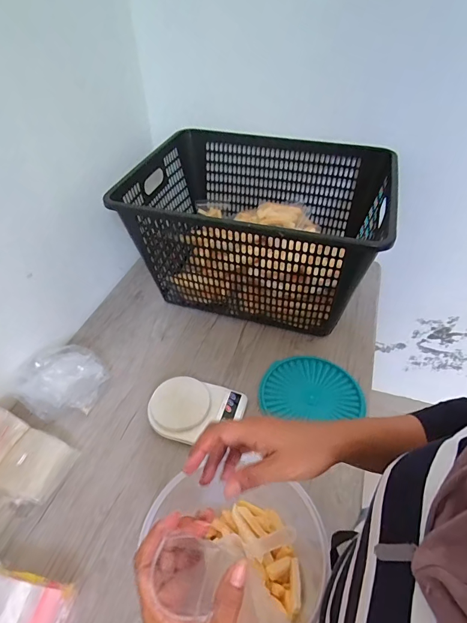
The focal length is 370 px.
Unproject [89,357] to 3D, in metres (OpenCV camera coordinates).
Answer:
(-0.304, 0.097, 0.777)

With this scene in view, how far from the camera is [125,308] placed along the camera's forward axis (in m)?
0.925

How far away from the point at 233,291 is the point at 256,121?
18.08 inches

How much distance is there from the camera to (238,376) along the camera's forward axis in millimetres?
780

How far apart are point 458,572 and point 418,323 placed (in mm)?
1100

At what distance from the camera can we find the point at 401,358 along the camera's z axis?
1.307 metres

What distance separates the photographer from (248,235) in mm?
665

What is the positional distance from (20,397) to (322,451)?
2.012 feet

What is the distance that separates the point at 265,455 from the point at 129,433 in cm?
43.8

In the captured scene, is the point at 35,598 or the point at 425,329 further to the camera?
the point at 425,329

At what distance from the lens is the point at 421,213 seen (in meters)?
0.934

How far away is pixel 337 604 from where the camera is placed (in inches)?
12.24

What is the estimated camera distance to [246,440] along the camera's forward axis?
348 millimetres

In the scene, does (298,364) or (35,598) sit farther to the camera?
(298,364)

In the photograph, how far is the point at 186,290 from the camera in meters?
0.859

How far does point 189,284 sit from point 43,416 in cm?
39.7

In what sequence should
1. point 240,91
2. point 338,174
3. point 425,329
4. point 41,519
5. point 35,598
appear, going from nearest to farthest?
point 35,598 → point 41,519 → point 240,91 → point 338,174 → point 425,329

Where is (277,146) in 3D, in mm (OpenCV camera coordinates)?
(109, -413, 921)

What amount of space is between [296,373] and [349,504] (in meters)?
0.262

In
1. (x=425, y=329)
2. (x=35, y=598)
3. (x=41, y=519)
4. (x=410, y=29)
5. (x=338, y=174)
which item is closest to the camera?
(x=410, y=29)

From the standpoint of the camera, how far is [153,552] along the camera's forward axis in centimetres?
28.9

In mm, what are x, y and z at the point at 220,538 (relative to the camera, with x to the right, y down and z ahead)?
(-19, 327, 528)

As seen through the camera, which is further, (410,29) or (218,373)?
(218,373)
